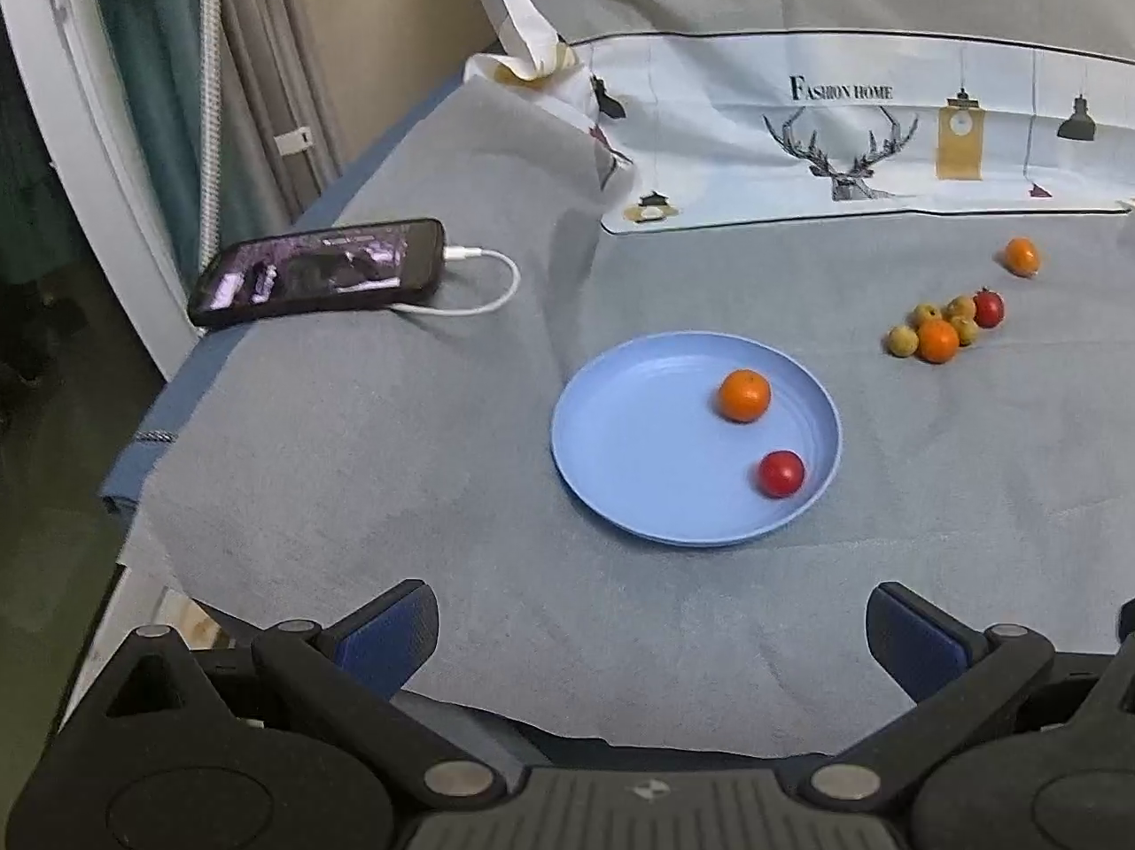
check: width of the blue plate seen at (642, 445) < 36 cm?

yes

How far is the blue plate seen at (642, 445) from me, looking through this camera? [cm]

The blue plate seen at (642, 445) appears at a camera distance of 45.7 cm.

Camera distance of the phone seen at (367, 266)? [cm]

The phone seen at (367, 266) sits 34.7 cm from the camera.

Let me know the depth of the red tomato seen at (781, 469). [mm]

The red tomato seen at (781, 469) is at a depth of 416 mm.

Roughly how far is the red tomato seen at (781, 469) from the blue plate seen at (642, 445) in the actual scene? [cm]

The distance from the red tomato seen at (781, 469) to the blue plate seen at (642, 445) is 9.9 cm.

